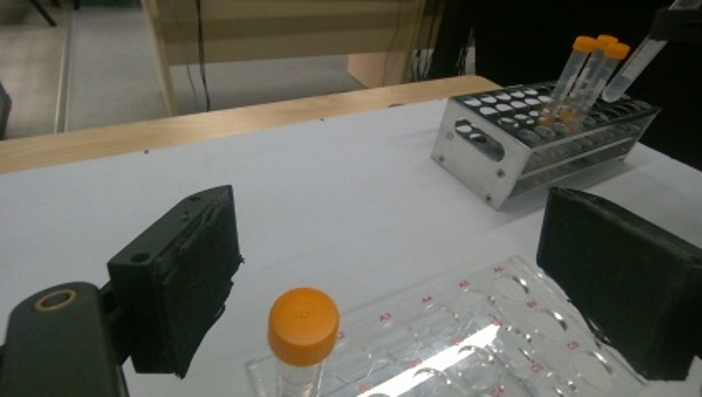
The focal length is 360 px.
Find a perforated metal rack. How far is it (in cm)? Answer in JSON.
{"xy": [507, 149], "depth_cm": 32.1}
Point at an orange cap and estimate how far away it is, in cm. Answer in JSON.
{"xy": [303, 318], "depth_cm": 10.5}
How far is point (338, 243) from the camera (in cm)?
29.3
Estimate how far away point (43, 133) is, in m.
1.517
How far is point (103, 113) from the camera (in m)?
1.713
